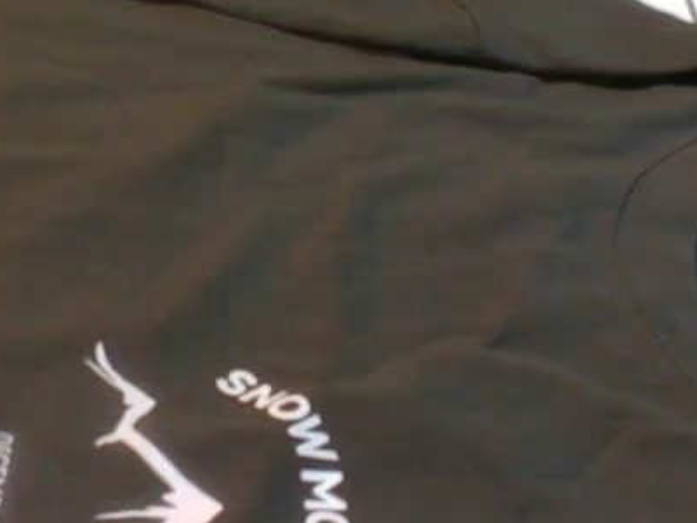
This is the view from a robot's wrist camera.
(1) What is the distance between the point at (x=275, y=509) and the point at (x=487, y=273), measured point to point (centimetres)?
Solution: 10.6cm.
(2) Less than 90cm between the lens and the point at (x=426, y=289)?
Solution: Yes.
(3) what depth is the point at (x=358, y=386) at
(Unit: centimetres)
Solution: 36.3cm.
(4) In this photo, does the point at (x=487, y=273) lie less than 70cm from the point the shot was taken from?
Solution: Yes.
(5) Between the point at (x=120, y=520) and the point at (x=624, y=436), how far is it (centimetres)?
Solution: 11.9cm.
